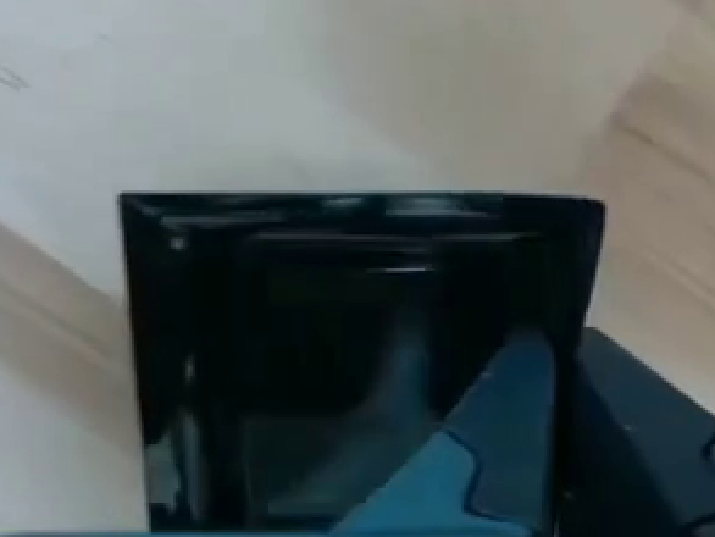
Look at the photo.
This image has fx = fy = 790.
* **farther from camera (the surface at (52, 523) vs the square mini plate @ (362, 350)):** The surface at (52, 523)
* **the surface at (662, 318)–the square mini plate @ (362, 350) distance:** 45 millimeters
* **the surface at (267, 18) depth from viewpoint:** 116 millimeters
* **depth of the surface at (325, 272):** 117 millimeters
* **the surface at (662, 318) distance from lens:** 114 millimeters
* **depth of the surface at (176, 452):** 126 millimeters
